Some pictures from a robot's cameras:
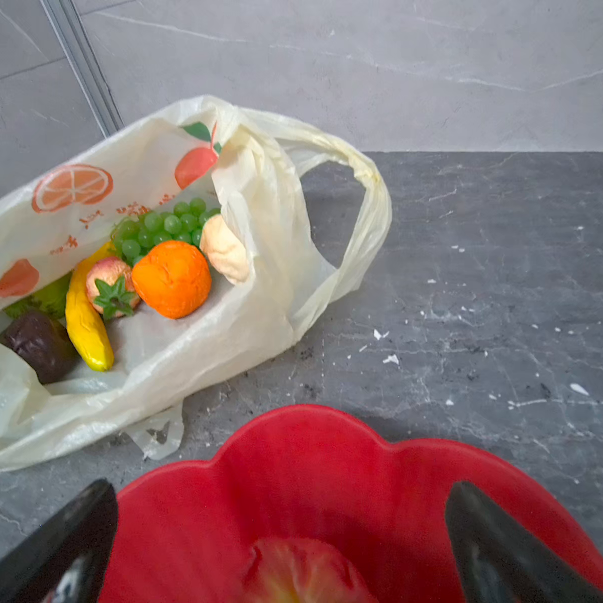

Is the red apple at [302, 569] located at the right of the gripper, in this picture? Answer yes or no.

Yes

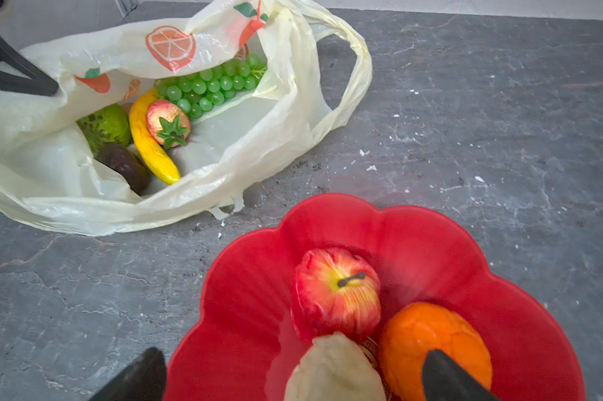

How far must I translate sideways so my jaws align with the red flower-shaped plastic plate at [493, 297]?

Right 14.3 cm

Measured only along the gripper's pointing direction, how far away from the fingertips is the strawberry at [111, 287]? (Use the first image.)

22.5 cm

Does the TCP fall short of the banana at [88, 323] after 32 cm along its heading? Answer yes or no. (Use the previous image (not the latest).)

No

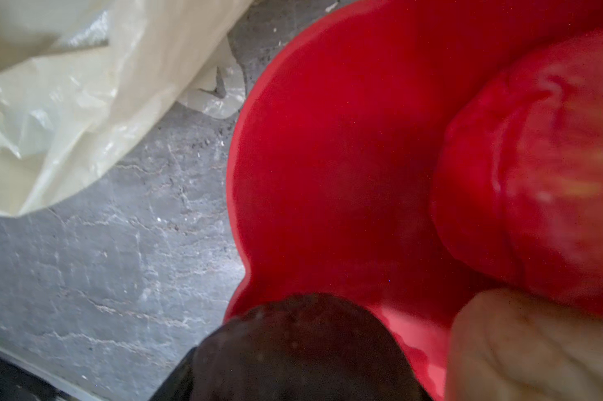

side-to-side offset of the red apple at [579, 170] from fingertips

Right 5.8 cm

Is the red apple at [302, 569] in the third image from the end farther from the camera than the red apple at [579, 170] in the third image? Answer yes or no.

Yes

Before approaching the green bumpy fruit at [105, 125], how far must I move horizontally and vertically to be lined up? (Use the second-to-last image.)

Left 23.1 cm; up 1.3 cm

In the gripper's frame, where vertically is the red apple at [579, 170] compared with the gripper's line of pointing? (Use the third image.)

Up 6.8 cm

